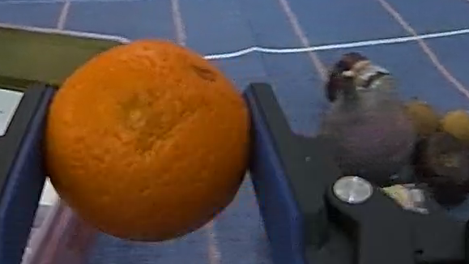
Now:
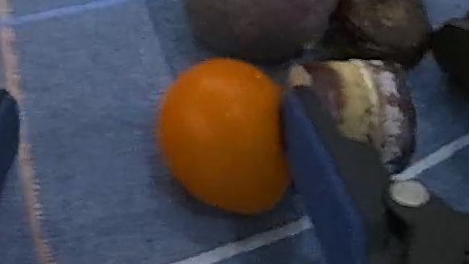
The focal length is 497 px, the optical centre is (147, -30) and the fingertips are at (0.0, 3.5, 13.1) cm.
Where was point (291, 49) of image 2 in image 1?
[382, 176]
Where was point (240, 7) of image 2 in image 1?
[353, 145]
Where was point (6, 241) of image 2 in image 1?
out of view
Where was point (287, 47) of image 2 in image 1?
[379, 174]
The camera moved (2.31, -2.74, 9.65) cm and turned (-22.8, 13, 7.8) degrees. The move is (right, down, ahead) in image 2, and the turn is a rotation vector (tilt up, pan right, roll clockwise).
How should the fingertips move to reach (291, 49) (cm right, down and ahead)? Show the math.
Match in image 1: (382, 176)
Lens distortion: too large to triangulate
Depth by eye ≈ 13.8 cm
Right of the camera ≈ 4.2 cm
Down from the camera ≈ 2.3 cm
From the fingertips = (right, down, depth) - fingertips = (4.2, 2.3, 13.8) - (0.0, 3.5, 13.1) = (4.2, -1.2, 0.7) cm
Would closing now pinch that exact spot? maybe
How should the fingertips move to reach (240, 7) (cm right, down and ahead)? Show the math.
Match in image 1: (353, 145)
Lens distortion: too large to triangulate
Depth by eye ≈ 13.2 cm
Right of the camera = (x - centre x) * depth / focal length = (240 - 147) * 13.2 / 497 = 2.5 cm
Down from the camera = (y - centre y) * depth / focal length = (7 - (-30)) * 13.2 / 497 = 1.0 cm
From the fingertips = (right, down, depth) - fingertips = (2.5, 1.0, 13.2) - (0.0, 3.5, 13.1) = (2.5, -2.5, 0.1) cm
Would closing now pinch that exact spot? no
